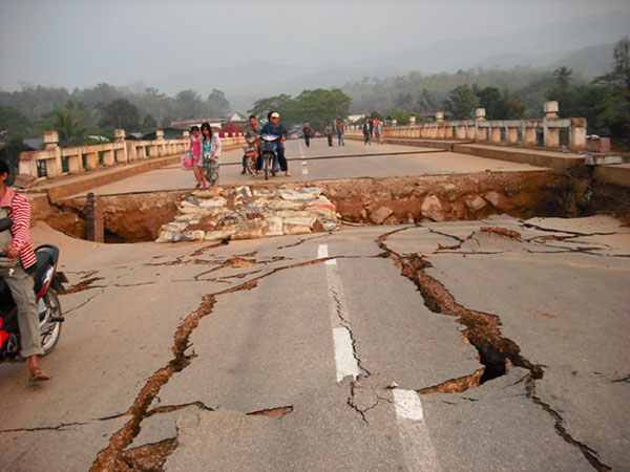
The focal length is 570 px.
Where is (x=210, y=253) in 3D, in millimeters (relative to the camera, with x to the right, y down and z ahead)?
(-1625, 269, 8922)

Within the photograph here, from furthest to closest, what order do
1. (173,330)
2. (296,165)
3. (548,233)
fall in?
(296,165) > (548,233) > (173,330)

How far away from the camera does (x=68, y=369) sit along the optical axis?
14.9 feet

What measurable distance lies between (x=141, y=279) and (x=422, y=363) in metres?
4.55

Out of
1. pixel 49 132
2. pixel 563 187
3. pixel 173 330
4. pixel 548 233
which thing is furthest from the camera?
pixel 49 132

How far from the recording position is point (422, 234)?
364 inches

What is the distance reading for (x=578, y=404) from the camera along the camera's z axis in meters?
3.38

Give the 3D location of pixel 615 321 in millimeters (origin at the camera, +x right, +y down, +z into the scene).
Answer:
(2485, 707, 4738)

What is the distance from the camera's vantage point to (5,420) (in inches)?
147

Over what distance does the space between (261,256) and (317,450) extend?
5405 millimetres

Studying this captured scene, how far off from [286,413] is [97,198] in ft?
32.3

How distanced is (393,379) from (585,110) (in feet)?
179

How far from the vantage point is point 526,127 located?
1670 centimetres

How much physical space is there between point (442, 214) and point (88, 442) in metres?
9.80

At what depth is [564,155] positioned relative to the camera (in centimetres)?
1262

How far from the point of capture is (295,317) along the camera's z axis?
17.1 ft

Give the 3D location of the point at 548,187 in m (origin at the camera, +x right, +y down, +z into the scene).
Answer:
(4.95, -1.04, 12.16)

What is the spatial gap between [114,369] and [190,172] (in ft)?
49.3

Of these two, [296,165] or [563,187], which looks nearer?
[563,187]

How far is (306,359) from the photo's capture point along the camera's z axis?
421 cm

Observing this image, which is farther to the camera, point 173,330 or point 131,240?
point 131,240

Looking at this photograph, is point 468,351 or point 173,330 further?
point 173,330

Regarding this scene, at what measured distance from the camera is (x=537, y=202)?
1209cm
